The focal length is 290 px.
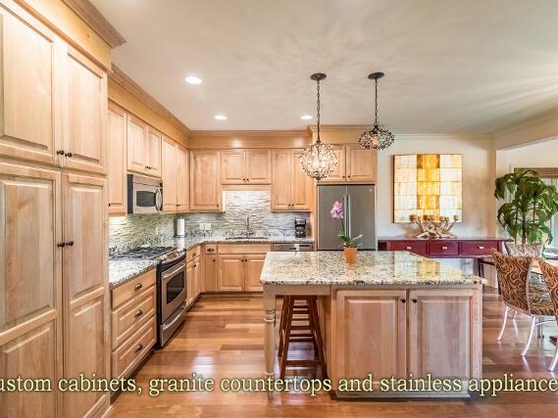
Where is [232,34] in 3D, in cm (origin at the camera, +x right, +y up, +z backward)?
(-32, 121, -199)

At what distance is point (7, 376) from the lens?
1182 mm

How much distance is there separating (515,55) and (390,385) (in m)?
2.72

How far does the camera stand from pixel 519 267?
2731mm

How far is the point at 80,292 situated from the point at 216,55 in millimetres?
1907

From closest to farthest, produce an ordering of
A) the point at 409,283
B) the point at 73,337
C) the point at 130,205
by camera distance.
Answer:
the point at 73,337, the point at 409,283, the point at 130,205

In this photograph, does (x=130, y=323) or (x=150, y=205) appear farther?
(x=150, y=205)

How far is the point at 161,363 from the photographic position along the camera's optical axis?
2.61 meters

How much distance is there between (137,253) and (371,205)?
3200 millimetres

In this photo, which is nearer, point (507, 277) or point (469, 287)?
point (469, 287)

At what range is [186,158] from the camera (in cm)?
460

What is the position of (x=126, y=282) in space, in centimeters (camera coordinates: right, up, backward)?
(-117, -56, -220)

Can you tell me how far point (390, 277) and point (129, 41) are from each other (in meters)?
2.50

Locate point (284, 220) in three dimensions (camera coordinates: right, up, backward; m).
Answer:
(0.10, -0.21, -5.05)

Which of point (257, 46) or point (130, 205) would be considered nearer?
point (257, 46)

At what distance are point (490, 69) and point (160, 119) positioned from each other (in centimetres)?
349

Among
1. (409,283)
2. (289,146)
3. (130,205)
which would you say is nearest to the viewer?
(409,283)

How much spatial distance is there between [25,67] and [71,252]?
918 millimetres

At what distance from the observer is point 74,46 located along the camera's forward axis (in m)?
1.61

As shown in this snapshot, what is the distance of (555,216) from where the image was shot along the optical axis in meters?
4.97

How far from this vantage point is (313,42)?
209 centimetres

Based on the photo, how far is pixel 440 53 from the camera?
2.26 meters

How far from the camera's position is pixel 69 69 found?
156 centimetres
